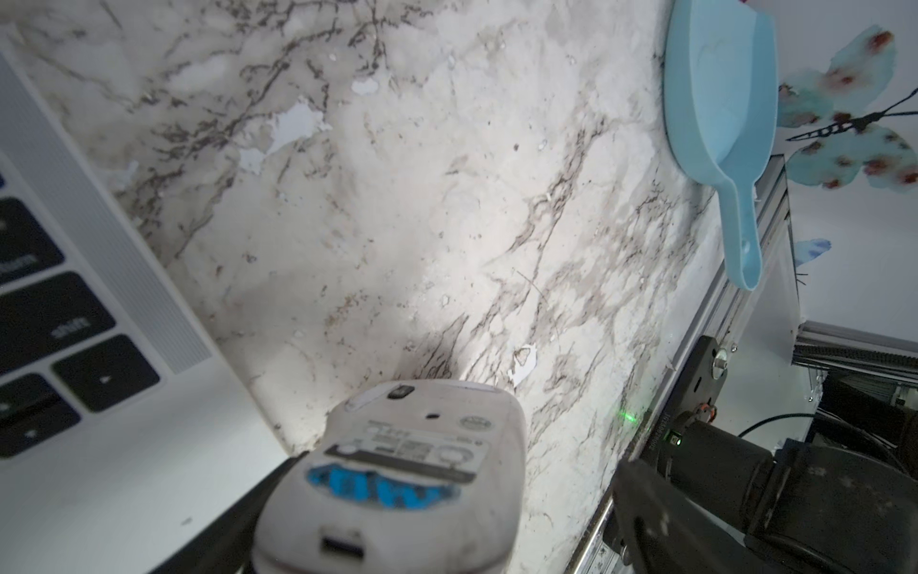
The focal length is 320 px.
In your own frame, how far and which ways do you need to move to touch the laptop seen at 138,441?
4.0 inches to the left, 0.2 inches up, 0.3 inches forward
